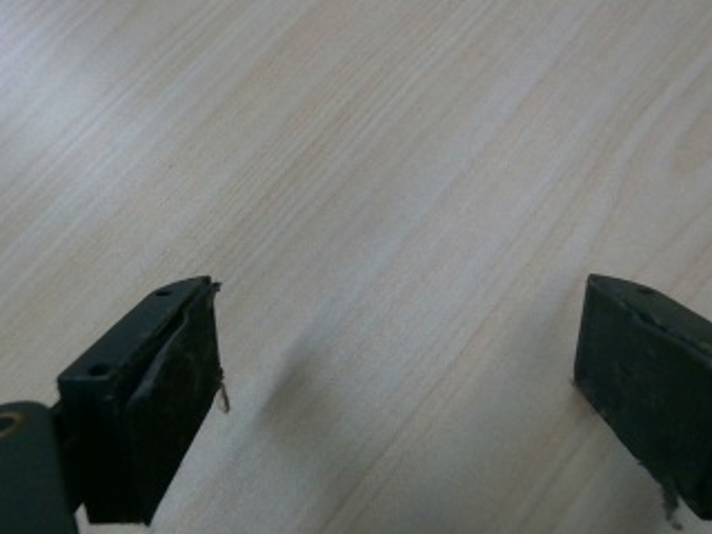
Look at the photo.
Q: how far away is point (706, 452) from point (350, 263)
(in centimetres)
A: Straight line: 8.5 centimetres.
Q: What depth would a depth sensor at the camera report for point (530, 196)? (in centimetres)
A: Estimated at 12.3 centimetres.
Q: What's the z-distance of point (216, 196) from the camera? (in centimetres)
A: 14.4 centimetres from the camera.
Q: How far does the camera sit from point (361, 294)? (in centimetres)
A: The depth is 12.3 centimetres.
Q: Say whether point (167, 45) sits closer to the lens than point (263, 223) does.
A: no
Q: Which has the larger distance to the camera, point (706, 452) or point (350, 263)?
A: Probably point (350, 263).
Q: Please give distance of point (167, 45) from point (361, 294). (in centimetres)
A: It's about 12.2 centimetres.
